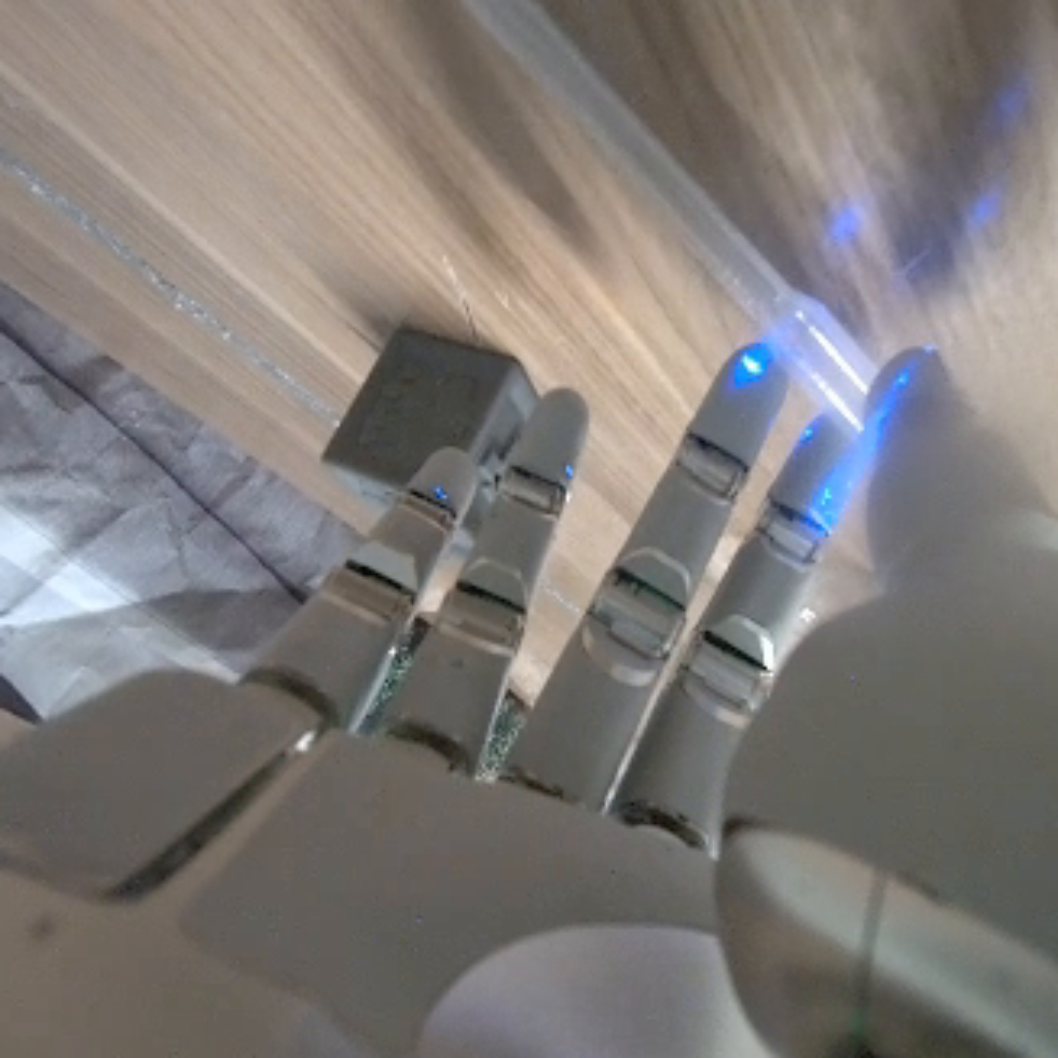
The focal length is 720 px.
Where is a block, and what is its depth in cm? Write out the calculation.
Pixel: (425, 402)
Opposite edges: (392, 491), (474, 348)
Size in the image = √((474 - 392)² + (491 - 348)²) = 165 px
Actual size ≈ 5.3 cm
Distance from the camera = focal length · actual size / size in the image = 720 · 5.3 / 165 = 23.1 cm
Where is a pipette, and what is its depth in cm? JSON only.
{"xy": [710, 215], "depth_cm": 14.6}
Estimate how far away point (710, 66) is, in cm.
11.8
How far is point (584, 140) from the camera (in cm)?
14.4
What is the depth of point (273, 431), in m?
0.494
